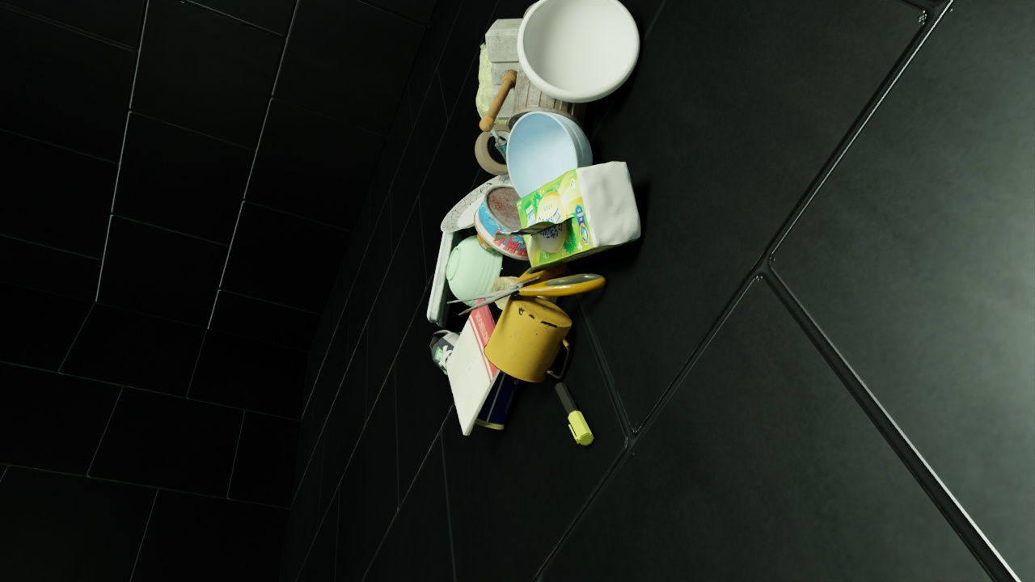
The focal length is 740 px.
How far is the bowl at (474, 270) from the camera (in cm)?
143.2
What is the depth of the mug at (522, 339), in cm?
104.2
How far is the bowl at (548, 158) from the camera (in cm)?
112.9
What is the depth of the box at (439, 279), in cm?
154.1
